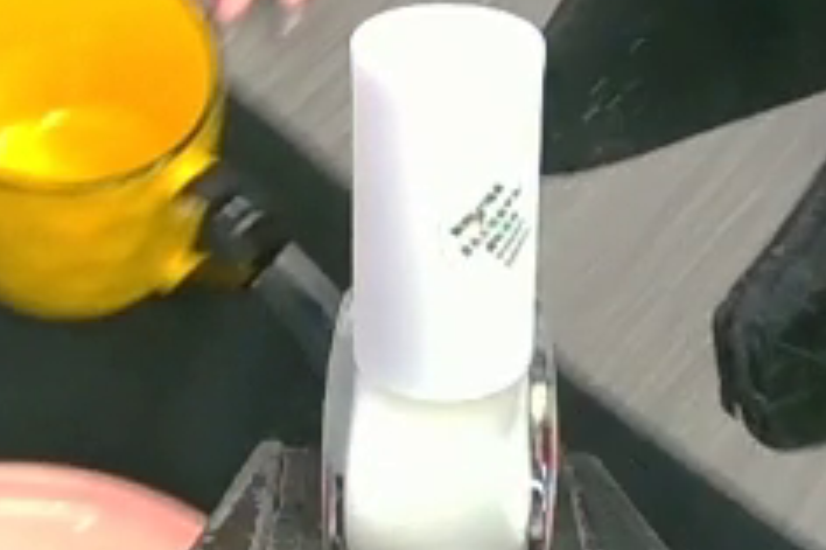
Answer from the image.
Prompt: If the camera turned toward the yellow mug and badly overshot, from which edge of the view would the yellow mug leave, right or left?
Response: right

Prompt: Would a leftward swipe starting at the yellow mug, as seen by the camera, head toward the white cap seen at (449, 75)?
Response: no

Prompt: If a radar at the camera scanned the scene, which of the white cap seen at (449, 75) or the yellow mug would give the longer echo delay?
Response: the yellow mug

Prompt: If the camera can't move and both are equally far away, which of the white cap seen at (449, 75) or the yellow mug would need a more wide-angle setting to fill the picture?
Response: the yellow mug

